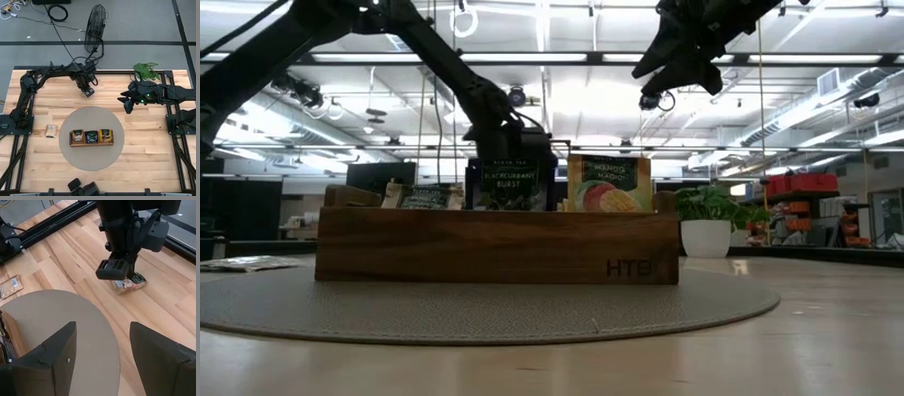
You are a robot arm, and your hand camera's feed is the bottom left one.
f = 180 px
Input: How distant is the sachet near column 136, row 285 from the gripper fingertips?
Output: 306 millimetres
